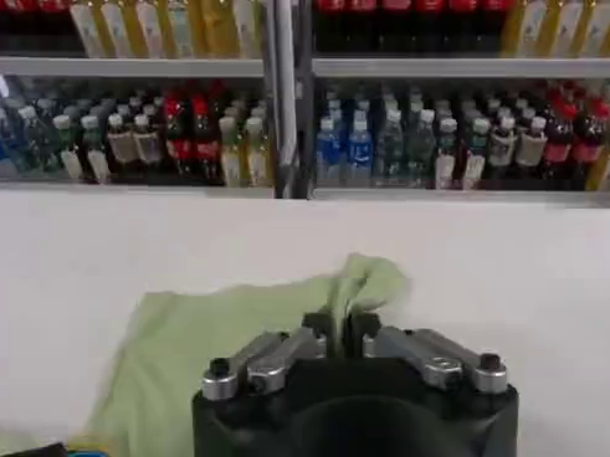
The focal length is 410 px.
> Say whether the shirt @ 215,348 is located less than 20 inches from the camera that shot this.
yes
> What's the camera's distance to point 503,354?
7.9 inches
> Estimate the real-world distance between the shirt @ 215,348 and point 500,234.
7.9 inches
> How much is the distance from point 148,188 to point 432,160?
30.0 inches
